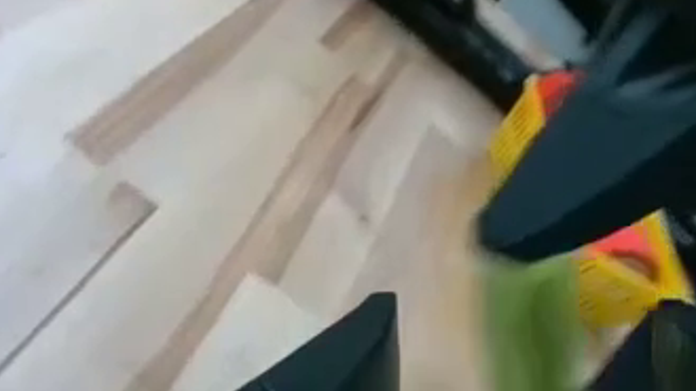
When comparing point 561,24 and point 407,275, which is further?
point 561,24

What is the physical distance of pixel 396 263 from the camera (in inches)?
14.13

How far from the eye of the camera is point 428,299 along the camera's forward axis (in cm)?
35.5

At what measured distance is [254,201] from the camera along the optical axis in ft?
1.091

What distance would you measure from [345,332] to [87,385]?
0.175m

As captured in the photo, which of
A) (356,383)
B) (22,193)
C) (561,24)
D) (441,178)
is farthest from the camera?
(561,24)

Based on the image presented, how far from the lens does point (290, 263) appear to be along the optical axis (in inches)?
12.65

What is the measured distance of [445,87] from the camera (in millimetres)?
500

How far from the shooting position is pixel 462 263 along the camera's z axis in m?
0.390

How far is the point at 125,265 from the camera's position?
0.906ft

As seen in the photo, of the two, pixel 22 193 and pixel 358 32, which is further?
pixel 358 32

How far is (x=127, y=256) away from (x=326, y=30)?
0.234 metres

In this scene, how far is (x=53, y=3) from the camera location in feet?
1.110

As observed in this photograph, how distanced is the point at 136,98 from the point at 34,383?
143mm

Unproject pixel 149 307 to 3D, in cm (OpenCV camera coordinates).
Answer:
(-7.3, 4.2, 27.1)

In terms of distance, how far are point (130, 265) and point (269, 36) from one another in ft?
0.621

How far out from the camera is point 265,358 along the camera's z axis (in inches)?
11.12

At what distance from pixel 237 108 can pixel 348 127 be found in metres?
0.069

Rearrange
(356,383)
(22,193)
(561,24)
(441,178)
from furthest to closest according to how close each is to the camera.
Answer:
(561,24) → (441,178) → (22,193) → (356,383)

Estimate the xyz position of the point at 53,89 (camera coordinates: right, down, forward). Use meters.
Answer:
(-0.119, -0.044, 0.308)

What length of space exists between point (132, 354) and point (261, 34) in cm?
22.1

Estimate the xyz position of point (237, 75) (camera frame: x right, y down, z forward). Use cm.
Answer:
(-5.7, -6.4, 38.3)

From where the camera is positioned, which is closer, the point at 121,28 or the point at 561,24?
the point at 121,28
